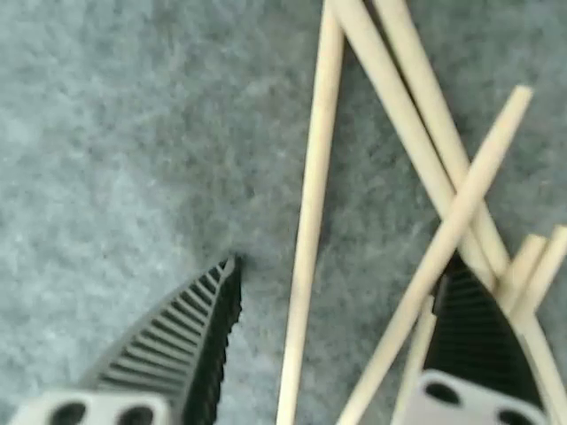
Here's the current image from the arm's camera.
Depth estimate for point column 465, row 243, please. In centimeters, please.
11.1 cm

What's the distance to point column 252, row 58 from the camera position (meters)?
0.097 m

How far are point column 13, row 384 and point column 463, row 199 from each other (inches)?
5.9 in

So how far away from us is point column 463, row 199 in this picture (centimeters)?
10.6 cm

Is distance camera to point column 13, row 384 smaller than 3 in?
no

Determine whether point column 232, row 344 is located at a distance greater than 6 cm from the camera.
yes

